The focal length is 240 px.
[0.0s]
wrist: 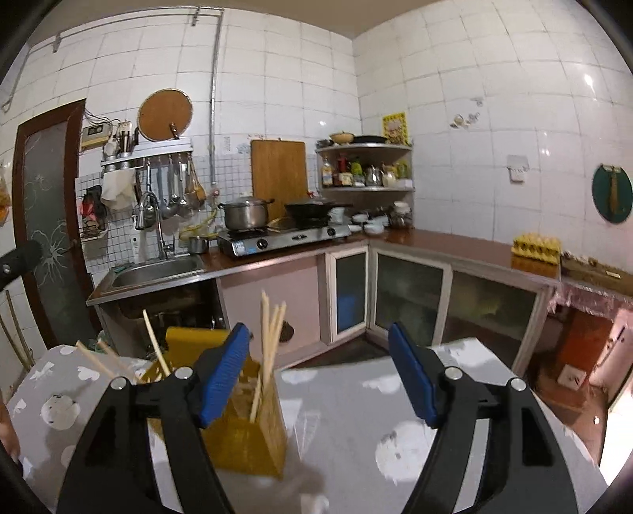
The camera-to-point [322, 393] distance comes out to 1.1 ft.
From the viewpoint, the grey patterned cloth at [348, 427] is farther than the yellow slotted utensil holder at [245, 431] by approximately 0.3 ft.
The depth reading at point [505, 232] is 4.0 ft.
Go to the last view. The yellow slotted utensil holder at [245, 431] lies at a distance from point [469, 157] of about 5.8 ft.
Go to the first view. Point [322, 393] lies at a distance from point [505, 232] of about 5.0 ft.
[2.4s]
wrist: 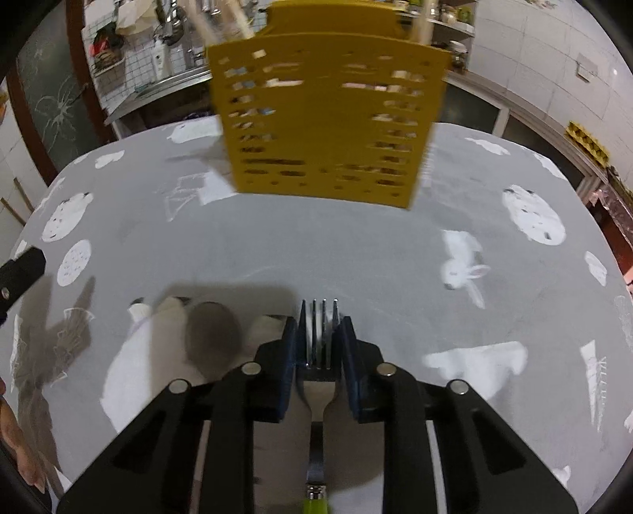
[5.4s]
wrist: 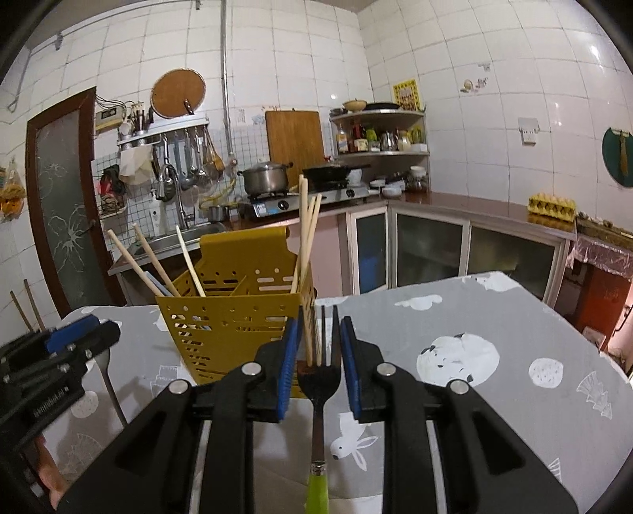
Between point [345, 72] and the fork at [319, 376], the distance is 7.6 ft.
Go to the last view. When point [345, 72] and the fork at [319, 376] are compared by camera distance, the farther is point [345, 72].
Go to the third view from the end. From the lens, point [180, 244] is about 4.3 ft away.
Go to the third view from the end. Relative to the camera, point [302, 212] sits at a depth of 4.7 ft.
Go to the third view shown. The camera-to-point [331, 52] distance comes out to 5.0 ft.
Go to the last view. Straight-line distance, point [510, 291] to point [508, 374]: 0.7 ft.
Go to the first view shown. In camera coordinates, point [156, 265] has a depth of 3.6 ft.
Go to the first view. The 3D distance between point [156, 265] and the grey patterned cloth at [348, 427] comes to 4.1 ft.
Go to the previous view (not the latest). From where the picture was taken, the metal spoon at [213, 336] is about 0.4 ft away.
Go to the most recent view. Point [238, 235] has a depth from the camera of 0.8 ft.
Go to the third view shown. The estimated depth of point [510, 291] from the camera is 1.1 ft.
